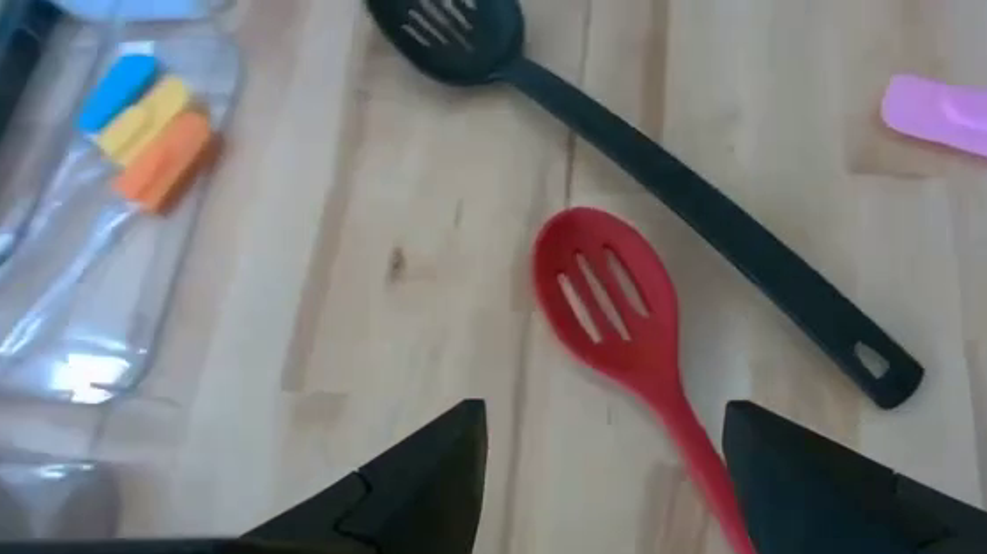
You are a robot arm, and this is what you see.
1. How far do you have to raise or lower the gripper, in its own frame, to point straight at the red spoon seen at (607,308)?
Down by 0.028 metres
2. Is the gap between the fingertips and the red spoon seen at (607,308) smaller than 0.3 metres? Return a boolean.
True
